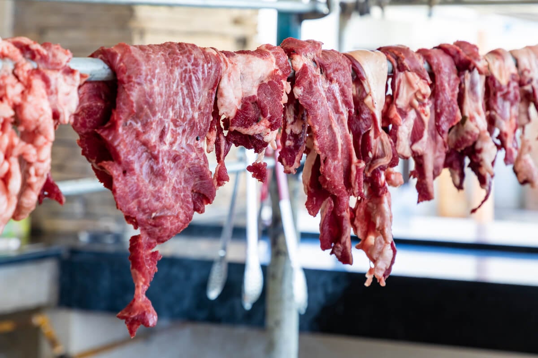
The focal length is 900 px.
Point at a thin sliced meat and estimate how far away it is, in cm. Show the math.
Position in the image: (150, 147)
Edge pixels: (133, 334), (155, 46)
Size in pixels = √((155 - 133)² + (334 - 46)²) = 289 px
Real size ≈ 38.8 cm
Depth = focal length × real size / size in pixels = 900 × 38.8 / 289 = 120.8 cm
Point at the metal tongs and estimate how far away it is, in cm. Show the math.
Position in the image: (290, 238)
Edge pixels: (277, 150), (303, 312)
Size in pixels = √((303 - 277)² + (312 - 150)²) = 164 px
Real size ≈ 34.8 cm
Depth = focal length × real size / size in pixels = 900 × 34.8 / 164 = 191.0 cm
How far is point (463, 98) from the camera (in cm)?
156.4
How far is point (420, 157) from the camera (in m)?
1.564
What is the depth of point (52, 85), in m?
1.112
